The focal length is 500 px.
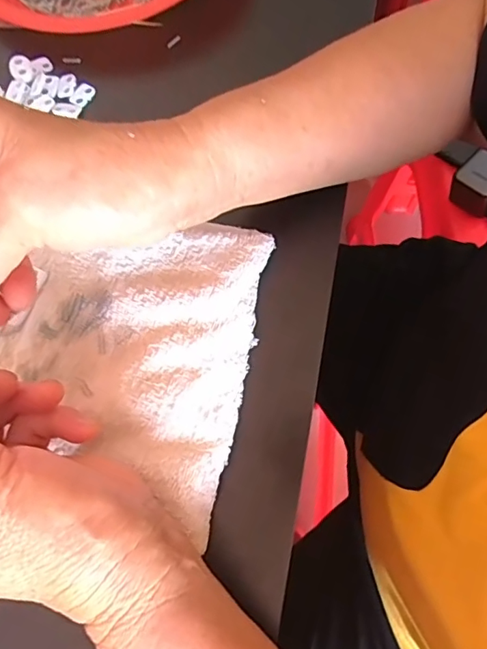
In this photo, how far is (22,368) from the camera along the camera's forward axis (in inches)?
11.57

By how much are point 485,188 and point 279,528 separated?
0.471 metres

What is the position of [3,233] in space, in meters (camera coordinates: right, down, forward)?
(-0.091, -0.035, 0.203)

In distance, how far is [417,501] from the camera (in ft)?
0.949

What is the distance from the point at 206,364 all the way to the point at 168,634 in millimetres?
127

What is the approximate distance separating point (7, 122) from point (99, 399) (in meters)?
0.144

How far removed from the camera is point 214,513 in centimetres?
27.0

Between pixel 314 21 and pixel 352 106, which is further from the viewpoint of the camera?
pixel 314 21

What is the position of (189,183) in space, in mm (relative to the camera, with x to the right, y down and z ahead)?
(-23, -62, 222)

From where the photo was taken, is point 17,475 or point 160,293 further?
point 160,293

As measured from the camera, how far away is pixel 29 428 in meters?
0.252

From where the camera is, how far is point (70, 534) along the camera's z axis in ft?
0.632

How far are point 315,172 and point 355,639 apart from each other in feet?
1.166

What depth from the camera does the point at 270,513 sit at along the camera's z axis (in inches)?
10.76

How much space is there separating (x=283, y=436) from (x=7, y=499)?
5.76 inches

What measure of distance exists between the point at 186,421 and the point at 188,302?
66 millimetres

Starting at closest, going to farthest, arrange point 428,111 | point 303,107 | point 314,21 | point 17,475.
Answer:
1. point 17,475
2. point 303,107
3. point 428,111
4. point 314,21

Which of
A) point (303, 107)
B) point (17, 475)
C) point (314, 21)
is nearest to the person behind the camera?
point (17, 475)

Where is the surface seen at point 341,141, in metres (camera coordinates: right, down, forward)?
(0.053, -0.098, 0.262)

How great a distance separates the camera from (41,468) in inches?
7.84

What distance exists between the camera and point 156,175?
0.211 metres

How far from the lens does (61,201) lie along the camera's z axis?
0.199 metres

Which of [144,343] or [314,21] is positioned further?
[314,21]
